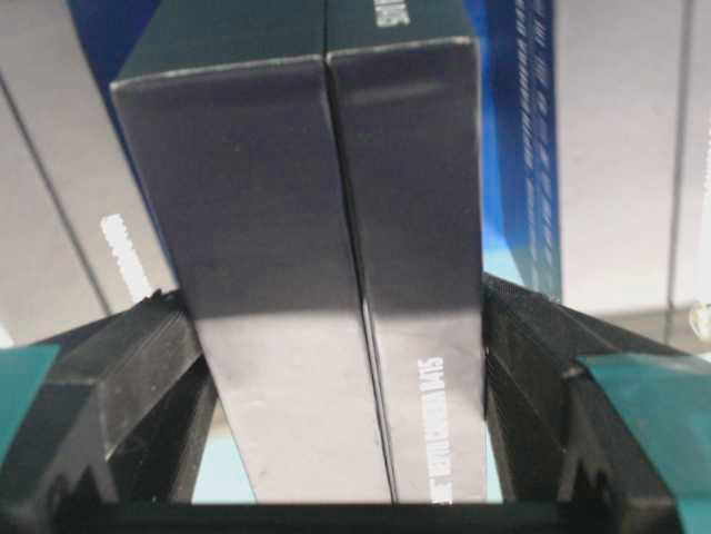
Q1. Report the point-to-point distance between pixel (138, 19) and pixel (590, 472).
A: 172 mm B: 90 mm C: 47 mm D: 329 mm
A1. A

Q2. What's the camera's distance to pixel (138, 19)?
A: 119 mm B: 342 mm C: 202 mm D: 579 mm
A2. C

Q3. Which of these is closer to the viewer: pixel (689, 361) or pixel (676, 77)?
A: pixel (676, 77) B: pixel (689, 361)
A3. B

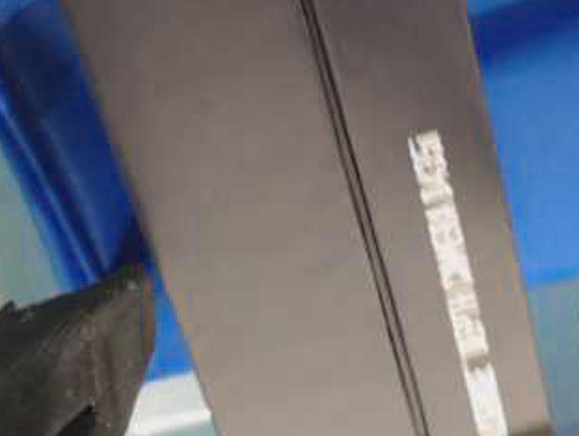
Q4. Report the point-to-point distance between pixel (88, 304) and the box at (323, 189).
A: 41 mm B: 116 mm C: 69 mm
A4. A

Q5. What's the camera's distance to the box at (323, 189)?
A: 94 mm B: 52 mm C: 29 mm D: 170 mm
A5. D

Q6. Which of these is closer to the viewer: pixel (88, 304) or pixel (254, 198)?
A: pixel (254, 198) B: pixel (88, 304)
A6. B

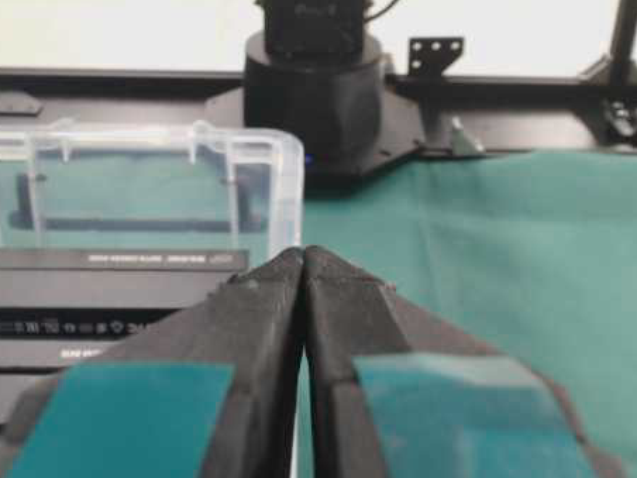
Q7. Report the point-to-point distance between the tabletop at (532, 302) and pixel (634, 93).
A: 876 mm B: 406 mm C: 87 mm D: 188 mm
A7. A

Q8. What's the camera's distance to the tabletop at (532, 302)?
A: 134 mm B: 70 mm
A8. A

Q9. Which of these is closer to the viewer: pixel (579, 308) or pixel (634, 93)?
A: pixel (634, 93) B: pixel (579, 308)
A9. B

